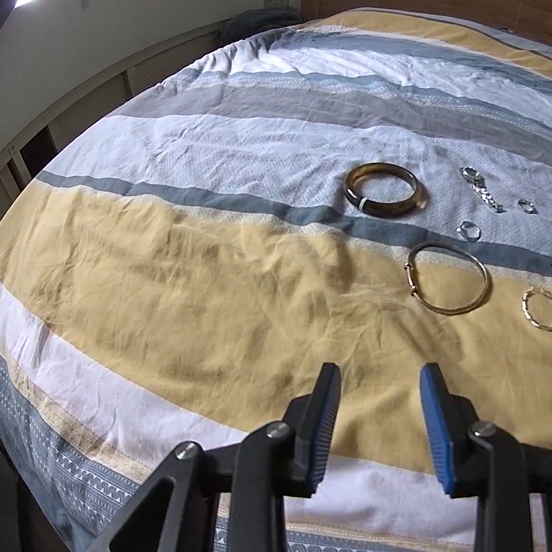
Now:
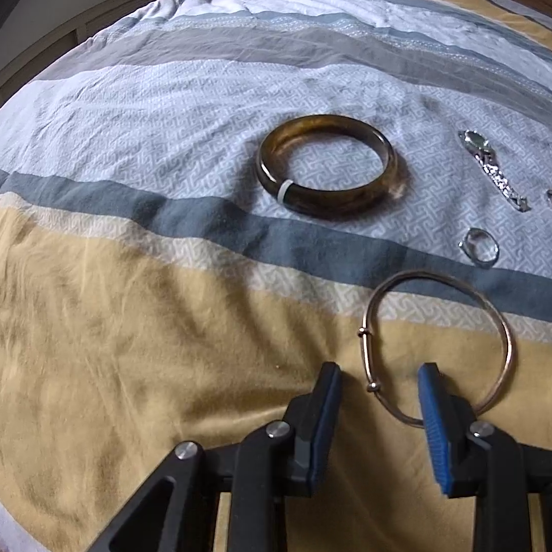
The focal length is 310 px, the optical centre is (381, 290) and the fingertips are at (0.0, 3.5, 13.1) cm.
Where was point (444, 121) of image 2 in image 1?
[450, 162]
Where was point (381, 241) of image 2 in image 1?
[414, 226]
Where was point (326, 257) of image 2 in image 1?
[386, 234]
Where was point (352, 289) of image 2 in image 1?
[400, 248]
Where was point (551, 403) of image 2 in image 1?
[518, 311]
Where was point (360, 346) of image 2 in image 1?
[405, 271]
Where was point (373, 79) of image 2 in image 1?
[404, 137]
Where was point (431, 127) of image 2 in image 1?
[441, 167]
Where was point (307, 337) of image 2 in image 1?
[377, 266]
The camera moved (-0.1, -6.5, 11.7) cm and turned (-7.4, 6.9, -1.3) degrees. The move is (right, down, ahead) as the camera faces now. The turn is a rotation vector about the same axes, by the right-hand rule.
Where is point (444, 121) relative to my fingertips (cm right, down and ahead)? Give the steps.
In image 1: (450, 162)
Lens distortion: too large to triangulate
Estimated depth ≈ 19.7 cm
Right of the camera ≈ 4.5 cm
Down from the camera ≈ -12.2 cm
Offset = (right, down, depth) - fingertips = (4.5, -12.2, 19.7) - (0.0, 3.5, 13.1) = (4.5, -15.7, 6.6) cm
If I closed now, would that point be between the fingertips? no
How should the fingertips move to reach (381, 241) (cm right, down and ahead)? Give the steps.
In image 1: (414, 226)
Lens distortion: small
With the camera's turn undone = (414, 226) rotated by (7.4, -6.9, 1.3) degrees = (379, 184)
Disparity in y = 184 - 241 = -57 px
Pixels from centre = 184 - 290 = -106 px
Depth = (focal length × move down - pixels from centre × move ahead) / disparity = (310 × (-6.5) - (-106) × 11.7) / (-57) = (-2015 - (-1240.2)) / (-57) = -774.8 / (-57) = 13.6 cm
Right of the camera = (x - centre x) × depth / focal length = (381 - 381) × 13.6 / 310 = 0.0 cm
Down from the camera = (y - centre y) × depth / focal length = (241 - 290) × 13.6 / 310 = -2.1 cm
Offset = (right, down, depth) - fingertips = (0.0, -2.1, 13.6) - (0.0, 3.5, 13.1) = (0.0, -5.6, 0.5) cm
If I closed now, would that point be between the fingertips? no
